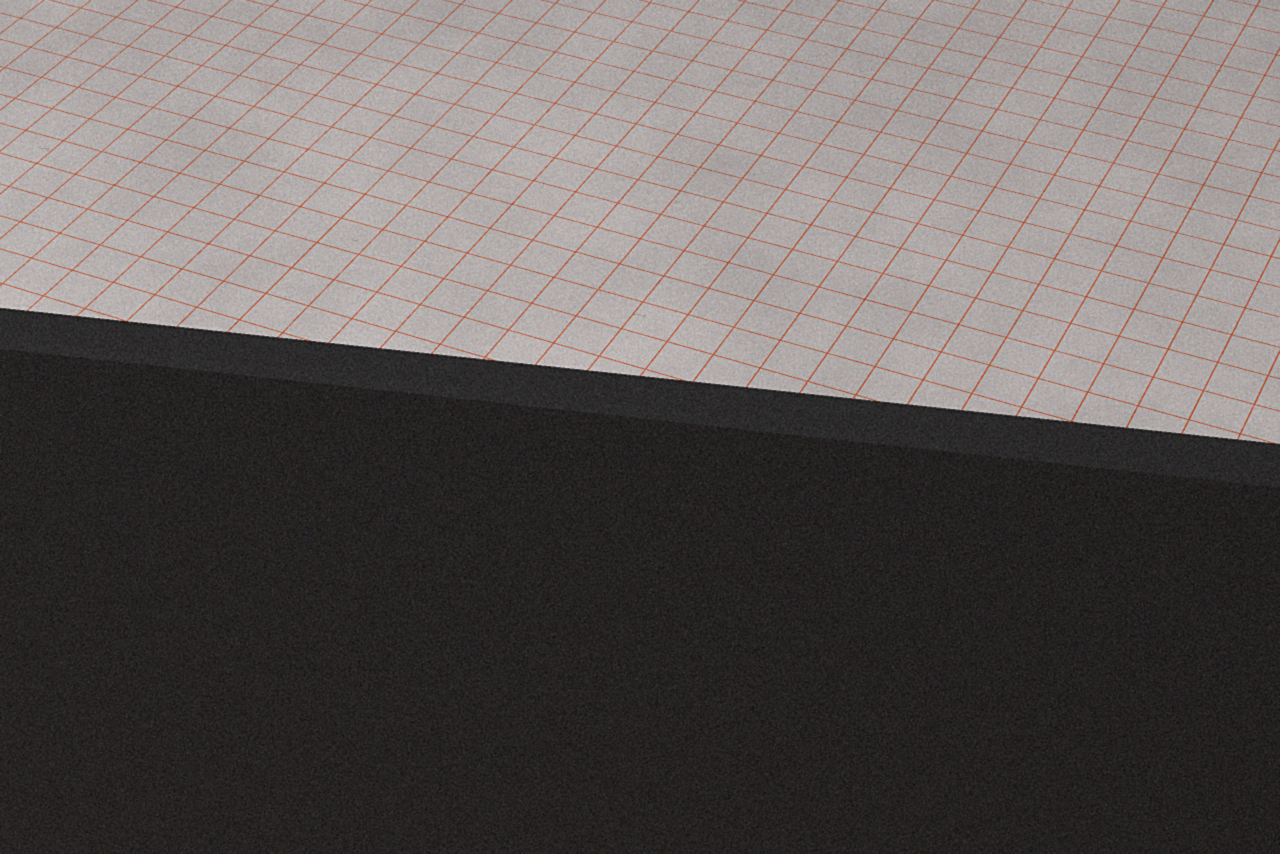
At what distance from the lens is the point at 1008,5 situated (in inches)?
34.81

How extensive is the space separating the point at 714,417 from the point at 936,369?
0.38 m

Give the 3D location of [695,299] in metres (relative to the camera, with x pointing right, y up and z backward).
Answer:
(0.016, 0.036, -0.754)

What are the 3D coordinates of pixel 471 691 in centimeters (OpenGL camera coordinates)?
(-2.5, -4.0, -40.3)

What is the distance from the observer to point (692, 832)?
1.373ft

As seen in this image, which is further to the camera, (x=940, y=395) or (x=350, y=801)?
(x=940, y=395)

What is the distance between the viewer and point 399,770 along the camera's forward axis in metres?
0.42

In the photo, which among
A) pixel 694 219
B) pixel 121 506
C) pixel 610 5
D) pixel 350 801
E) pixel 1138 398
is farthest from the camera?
pixel 610 5

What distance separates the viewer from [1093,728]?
1.261 ft

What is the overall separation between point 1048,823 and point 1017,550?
6.0 centimetres

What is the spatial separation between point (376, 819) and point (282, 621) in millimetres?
48

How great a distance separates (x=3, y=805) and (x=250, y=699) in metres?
0.06

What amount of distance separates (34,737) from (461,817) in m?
0.07

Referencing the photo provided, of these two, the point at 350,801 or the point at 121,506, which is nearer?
the point at 121,506

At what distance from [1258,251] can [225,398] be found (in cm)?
47.2

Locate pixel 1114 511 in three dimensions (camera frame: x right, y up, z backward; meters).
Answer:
(0.063, -0.011, -0.353)

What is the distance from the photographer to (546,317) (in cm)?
74.7

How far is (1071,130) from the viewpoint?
32.43 inches

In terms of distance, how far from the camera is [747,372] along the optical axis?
0.73 m

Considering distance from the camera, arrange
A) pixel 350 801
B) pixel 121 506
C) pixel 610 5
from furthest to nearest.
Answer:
pixel 610 5 > pixel 350 801 > pixel 121 506

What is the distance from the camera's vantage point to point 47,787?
44.0cm

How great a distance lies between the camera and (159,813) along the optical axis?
0.44 meters
